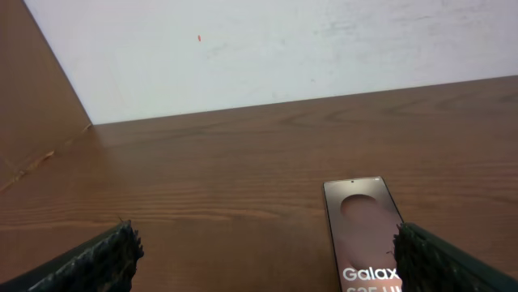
**Question:** How much lateral travel brings the tool tip in line with the phone at (362, 223), in cm? A rough figure will do. Say it as you would aloud.
**Answer:** Right eleven centimetres.

**Question:** How far in front of the tool tip does the phone at (362, 223) sit along the gripper's pointing direction, ignoring sideways offset, in cm? A rough figure will do. Say it as you would aloud.
**Answer:** Fifteen centimetres.

